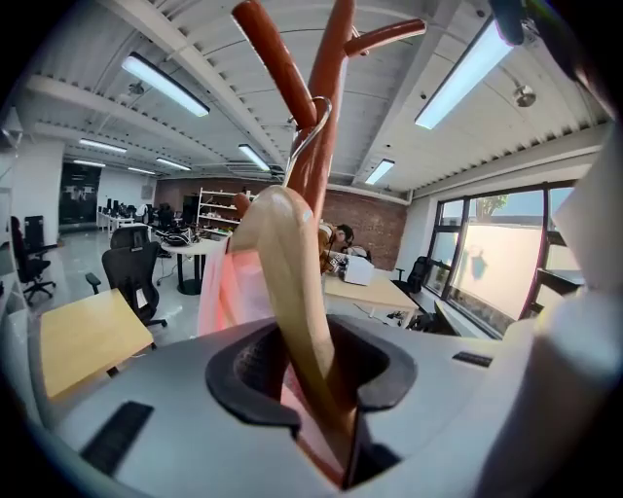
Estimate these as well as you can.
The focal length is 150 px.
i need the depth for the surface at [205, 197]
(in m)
4.481m.
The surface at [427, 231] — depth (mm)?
3474mm.
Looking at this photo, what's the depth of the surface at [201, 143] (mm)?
2658mm.
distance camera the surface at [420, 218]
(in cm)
376.1cm.
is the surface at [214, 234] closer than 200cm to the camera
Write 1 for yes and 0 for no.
0
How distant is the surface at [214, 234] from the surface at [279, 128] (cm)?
394.3cm.
